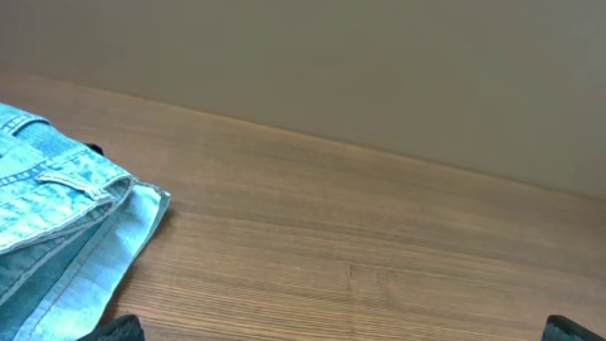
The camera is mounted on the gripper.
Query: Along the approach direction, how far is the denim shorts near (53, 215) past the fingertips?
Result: Something like 0.147 meters.
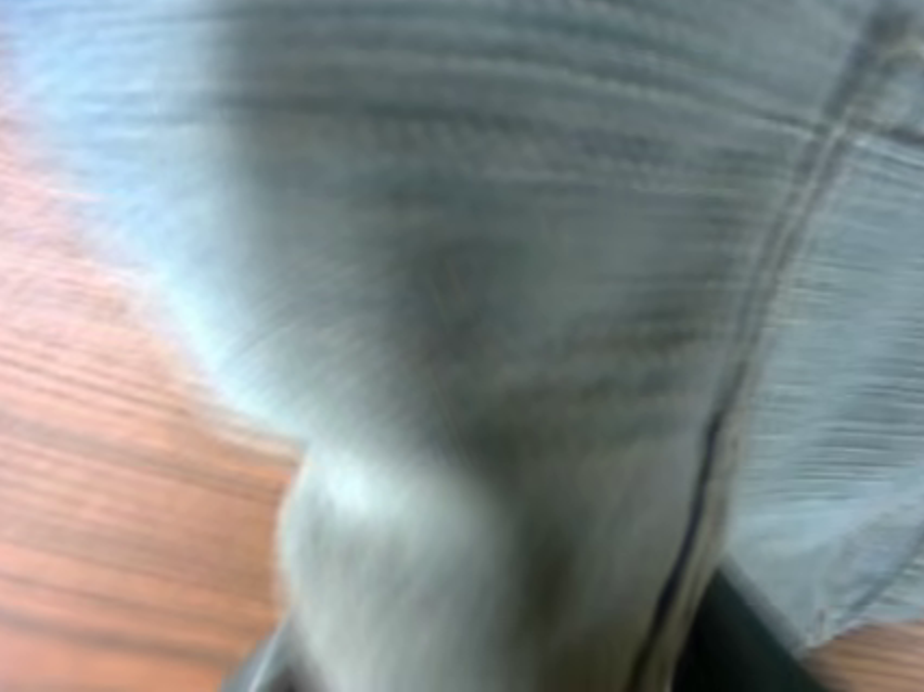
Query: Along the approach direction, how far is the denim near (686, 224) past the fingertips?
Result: Something like 0.103 meters.
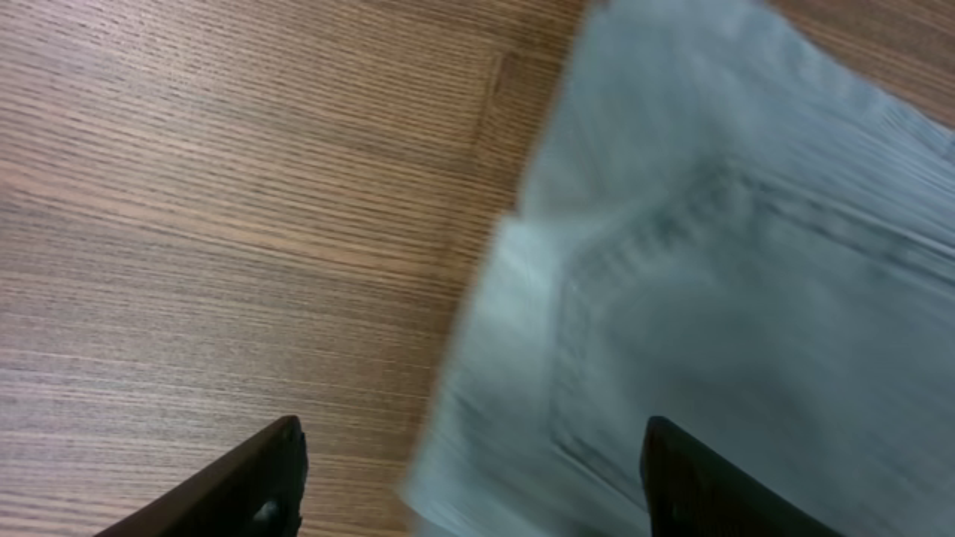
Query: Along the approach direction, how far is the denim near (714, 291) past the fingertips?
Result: Something like 0.119 meters.
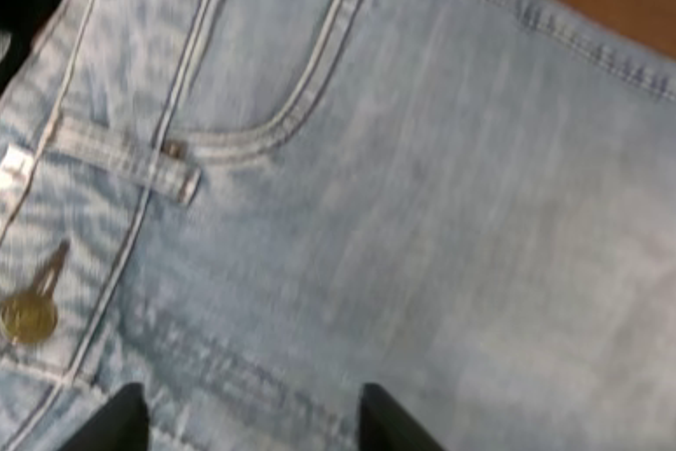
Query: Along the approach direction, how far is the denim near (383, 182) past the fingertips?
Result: Something like 0.137 meters.
